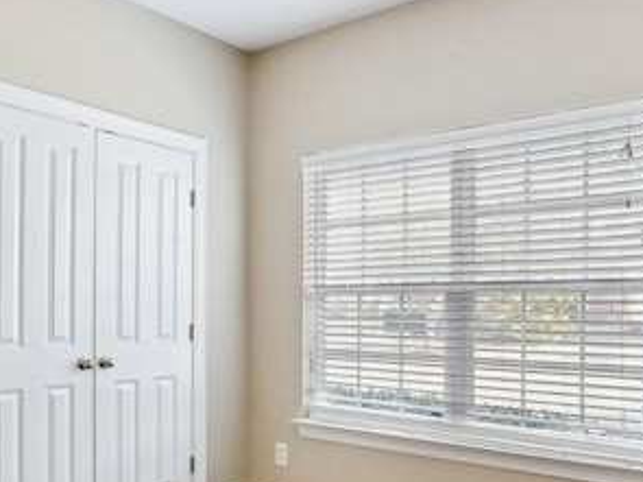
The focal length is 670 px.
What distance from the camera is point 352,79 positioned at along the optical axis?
3680 mm

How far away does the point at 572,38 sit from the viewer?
296 cm

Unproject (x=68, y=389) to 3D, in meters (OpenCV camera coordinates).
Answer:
(-1.17, 0.69, 3.01)

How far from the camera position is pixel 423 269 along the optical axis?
3.34 m

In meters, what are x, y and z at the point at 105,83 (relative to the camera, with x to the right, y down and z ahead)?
(-1.06, -0.75, 3.34)

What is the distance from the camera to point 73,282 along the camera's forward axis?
308 centimetres

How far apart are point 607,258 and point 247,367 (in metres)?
2.14

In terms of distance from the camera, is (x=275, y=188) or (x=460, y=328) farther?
(x=275, y=188)

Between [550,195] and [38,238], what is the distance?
2.26 metres

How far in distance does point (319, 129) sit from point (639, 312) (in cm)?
192

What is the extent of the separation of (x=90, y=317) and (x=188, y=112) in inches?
50.4

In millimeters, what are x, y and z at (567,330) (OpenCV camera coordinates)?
(1050, 391, 2846)

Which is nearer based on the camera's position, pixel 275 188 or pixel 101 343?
pixel 101 343

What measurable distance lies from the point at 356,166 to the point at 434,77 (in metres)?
0.61

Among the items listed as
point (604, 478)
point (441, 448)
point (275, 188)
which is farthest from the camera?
point (275, 188)

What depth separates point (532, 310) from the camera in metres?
2.96

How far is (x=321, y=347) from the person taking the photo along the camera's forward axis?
372cm

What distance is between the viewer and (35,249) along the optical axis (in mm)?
2941

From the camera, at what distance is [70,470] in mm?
2988

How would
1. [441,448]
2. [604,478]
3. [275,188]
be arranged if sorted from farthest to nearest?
[275,188] → [441,448] → [604,478]

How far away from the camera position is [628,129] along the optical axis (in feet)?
9.18

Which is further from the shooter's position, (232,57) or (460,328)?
(232,57)

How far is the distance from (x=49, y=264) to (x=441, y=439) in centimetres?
200
